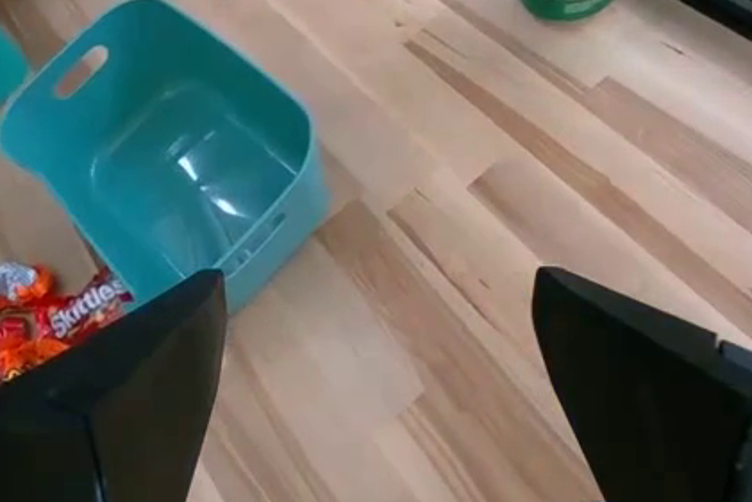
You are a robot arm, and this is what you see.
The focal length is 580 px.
What about the teal bin @ 172,150, within 640 mm of the jaw tips? Return JSON.
=> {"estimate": true}
